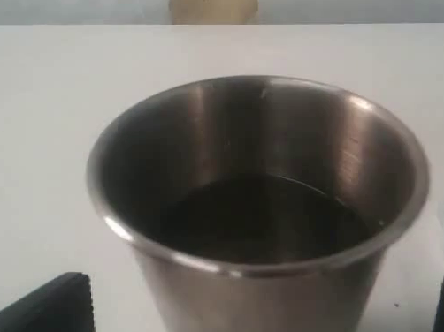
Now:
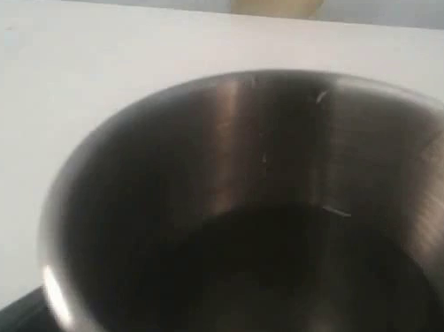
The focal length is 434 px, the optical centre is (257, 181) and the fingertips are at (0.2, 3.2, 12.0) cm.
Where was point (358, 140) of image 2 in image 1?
[294, 123]
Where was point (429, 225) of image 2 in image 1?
[348, 173]
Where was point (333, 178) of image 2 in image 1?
[279, 152]
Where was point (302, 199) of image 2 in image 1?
[259, 170]
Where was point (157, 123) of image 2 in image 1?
[150, 121]
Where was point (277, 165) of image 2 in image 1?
[238, 146]
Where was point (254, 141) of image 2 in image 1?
[220, 132]
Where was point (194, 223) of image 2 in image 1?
[184, 193]
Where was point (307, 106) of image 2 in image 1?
[255, 101]
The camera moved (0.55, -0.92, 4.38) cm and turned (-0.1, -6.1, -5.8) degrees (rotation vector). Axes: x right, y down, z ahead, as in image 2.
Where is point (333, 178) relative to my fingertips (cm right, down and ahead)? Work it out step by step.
In image 1: (279, 152)
Lens distortion: small
Without the rotation = (279, 152) rotated by (0.1, 6.1, 5.8) degrees = (329, 156)
Shift in y = 156 - 178 = -22 px
Pixels from centre = 156 - 181 = -25 px
Depth = (focal length × move down - pixels from centre × move ahead) / shift = (434 × (-0.92) - (-25) × 4.38) / (-22) = (-399.28 - (-109.5)) / (-22) = -289.78 / (-22) = 13.2 cm
Right of the camera = (x - centre x) × depth / focal length = (333 - 257) × 13.2 / 434 = 2.3 cm
Down from the camera = (y - centre y) × depth / focal length = (178 - 181) × 13.2 / 434 = -0.1 cm
From the fingertips = (right, down, depth) - fingertips = (2.3, -0.1, 13.2) - (0.2, 3.2, 12.0) = (2.1, -3.3, 1.2) cm
Between the fingers? no
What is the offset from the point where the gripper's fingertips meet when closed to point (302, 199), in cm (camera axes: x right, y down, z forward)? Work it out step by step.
In image 1: (259, 170)
Lens distortion: small
Without the rotation = (259, 170) rotated by (0.1, 6.1, 5.8) degrees = (306, 172)
Shift in y = 172 - 199 = -27 px
Pixels from centre = 172 - 181 = -9 px
Depth = (focal length × move down - pixels from centre × move ahead) / shift = (434 × (-0.92) - (-9) × 4.38) / (-27) = (-399.28 - (-39.42)) / (-27) = -359.86 / (-27) = 13.3 cm
Right of the camera = (x - centre x) × depth / focal length = (302 - 257) × 13.3 / 434 = 1.4 cm
Down from the camera = (y - centre y) × depth / focal length = (199 - 181) × 13.3 / 434 = 0.6 cm
From the fingertips = (right, down, depth) - fingertips = (1.4, 0.6, 13.3) - (0.2, 3.2, 12.0) = (1.2, -2.6, 1.3) cm
Between the fingers? no
